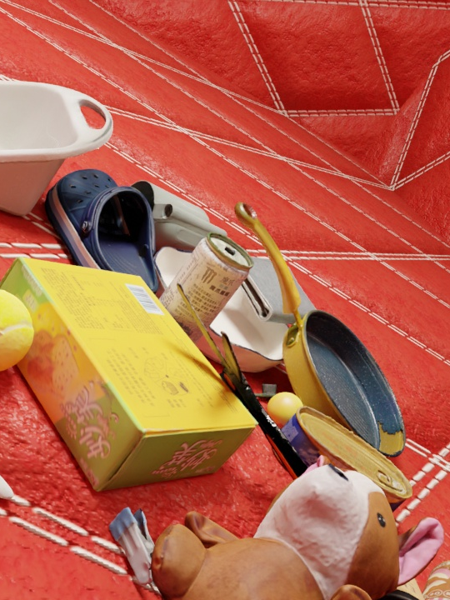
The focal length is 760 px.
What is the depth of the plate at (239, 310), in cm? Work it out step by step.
Edges: (157, 253), (277, 366)
Actual size ~ 20.3 cm
Size in pixels = sqrt((277 - 157)**2 + (366 - 253)**2) = 165 px
Distance = focal length * actual size / size in pixels = 760 * 20.3 / 165 = 93.5 cm
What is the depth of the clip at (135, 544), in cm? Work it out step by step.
Edges: (120, 511), (156, 589)
Actual size ~ 6.0 cm
Size in pixels = sqrt((156 - 120)**2 + (589 - 511)**2) = 86 px
Distance = focal length * actual size / size in pixels = 760 * 6.0 / 86 = 53.0 cm
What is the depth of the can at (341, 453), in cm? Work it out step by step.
Edges: (290, 418), (407, 499)
Actual size ~ 14.7 cm
Size in pixels = sqrt((407 - 290)**2 + (499 - 418)**2) = 142 px
Distance = focal length * actual size / size in pixels = 760 * 14.7 / 142 = 78.7 cm
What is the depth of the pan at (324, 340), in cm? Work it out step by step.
Edges: (235, 214), (402, 416)
Actual size ~ 30.4 cm
Size in pixels = sqrt((402 - 235)**2 + (416 - 214)**2) = 262 px
Distance = focal length * actual size / size in pixels = 760 * 30.4 / 262 = 88.2 cm
